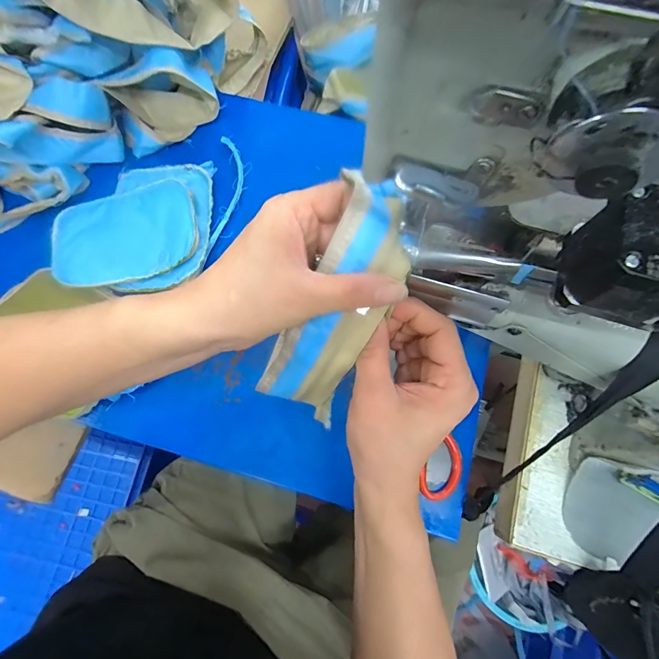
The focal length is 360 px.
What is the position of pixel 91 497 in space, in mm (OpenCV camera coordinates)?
(-474, 334, 718)

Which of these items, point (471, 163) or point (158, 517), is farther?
point (158, 517)

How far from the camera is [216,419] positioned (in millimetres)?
465

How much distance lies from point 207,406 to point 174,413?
4.4 centimetres

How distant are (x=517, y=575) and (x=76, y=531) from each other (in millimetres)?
900

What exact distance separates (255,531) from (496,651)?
0.835 m

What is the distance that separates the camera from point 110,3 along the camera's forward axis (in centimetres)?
45.8

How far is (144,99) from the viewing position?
0.545 metres

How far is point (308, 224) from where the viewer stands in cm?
22.7

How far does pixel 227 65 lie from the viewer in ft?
2.102

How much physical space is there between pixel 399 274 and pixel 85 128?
51.3 centimetres

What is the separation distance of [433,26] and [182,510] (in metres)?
0.517

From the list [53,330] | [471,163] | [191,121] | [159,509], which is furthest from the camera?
[191,121]

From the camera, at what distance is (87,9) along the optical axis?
45.0 cm

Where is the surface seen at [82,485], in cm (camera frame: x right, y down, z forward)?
(-49.5, 31.3, 72.3)

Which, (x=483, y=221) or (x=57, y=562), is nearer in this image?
(x=483, y=221)

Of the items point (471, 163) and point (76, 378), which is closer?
point (471, 163)

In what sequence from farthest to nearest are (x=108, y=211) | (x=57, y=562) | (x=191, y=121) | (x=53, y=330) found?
(x=57, y=562) → (x=191, y=121) → (x=108, y=211) → (x=53, y=330)

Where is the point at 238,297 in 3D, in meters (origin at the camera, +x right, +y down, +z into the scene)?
(-0.050, -0.017, 0.198)

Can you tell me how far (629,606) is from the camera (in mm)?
296

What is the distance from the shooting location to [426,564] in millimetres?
248

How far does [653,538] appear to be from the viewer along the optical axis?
27.6 centimetres

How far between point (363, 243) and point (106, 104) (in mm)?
502
